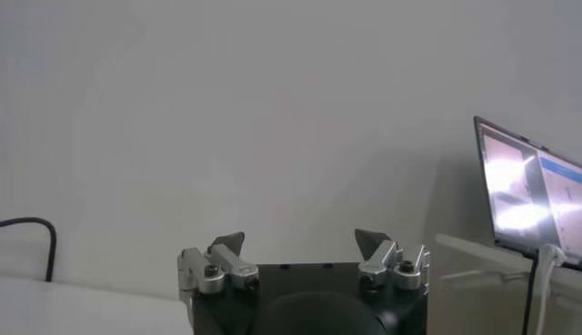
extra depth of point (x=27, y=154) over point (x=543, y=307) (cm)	10
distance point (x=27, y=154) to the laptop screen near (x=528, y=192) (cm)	86
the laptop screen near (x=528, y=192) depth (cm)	57
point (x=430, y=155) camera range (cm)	62
